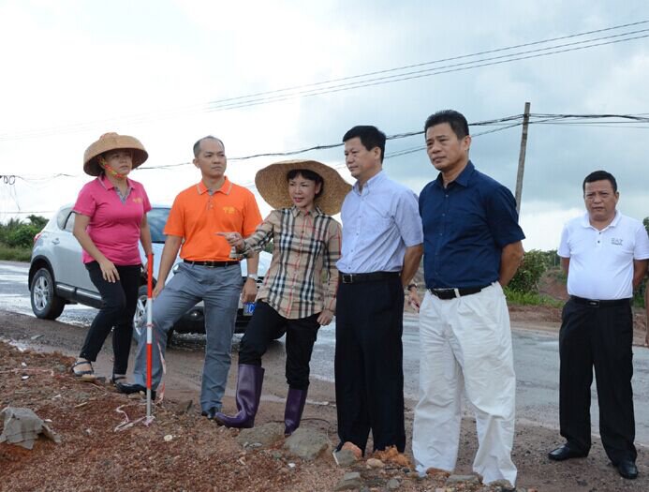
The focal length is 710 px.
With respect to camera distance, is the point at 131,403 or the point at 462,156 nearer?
the point at 462,156

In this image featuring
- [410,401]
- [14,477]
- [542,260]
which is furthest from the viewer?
[542,260]

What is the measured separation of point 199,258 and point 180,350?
3.99m

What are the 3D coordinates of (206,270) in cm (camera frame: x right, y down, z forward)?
(-86, 18, 516)

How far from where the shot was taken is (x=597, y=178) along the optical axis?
5090 mm

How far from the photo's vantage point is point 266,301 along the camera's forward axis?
15.9ft

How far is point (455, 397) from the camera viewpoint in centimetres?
434

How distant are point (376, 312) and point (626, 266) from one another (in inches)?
74.9

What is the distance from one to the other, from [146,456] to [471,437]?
2.71 metres

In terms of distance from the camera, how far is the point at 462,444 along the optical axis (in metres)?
5.46

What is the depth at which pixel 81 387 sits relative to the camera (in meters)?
5.45

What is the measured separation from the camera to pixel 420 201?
4.48 meters

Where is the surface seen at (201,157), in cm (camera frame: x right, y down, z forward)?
(-89, -64, 514)

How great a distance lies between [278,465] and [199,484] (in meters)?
0.44

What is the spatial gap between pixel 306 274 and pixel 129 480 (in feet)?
5.72

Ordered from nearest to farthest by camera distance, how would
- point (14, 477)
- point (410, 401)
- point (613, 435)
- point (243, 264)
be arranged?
point (14, 477) → point (613, 435) → point (410, 401) → point (243, 264)

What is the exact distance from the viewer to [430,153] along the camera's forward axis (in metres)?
4.23

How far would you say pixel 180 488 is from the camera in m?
3.76

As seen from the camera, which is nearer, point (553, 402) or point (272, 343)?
point (553, 402)

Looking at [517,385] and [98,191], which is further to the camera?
[517,385]

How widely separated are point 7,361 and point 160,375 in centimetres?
211

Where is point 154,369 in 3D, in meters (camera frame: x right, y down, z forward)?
(-1.25, 0.91, 5.23)

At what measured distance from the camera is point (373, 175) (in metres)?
4.63
